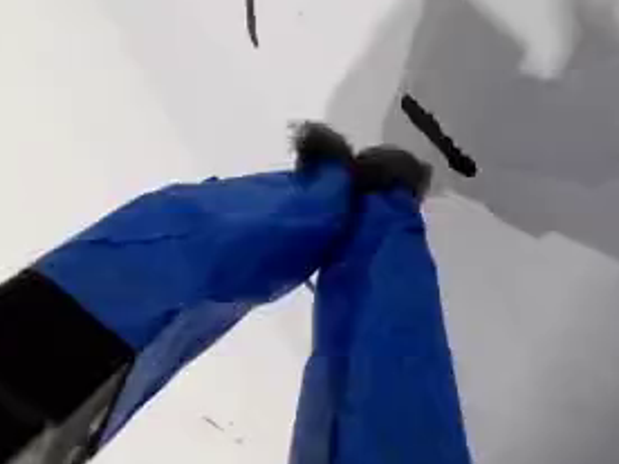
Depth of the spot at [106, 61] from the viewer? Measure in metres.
The camera is 0.233 m from the spot at [106, 61].
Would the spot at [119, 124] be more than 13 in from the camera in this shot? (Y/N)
N
